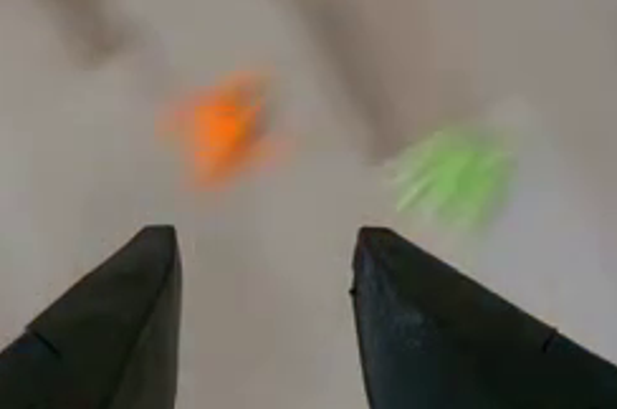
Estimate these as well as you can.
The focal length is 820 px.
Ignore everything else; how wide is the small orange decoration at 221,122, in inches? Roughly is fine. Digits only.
1
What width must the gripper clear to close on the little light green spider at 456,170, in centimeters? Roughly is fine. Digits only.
3
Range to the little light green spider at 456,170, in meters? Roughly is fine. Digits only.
0.22
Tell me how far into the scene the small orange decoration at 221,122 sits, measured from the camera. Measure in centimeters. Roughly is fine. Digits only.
22
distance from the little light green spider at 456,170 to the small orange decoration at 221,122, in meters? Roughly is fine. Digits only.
0.06
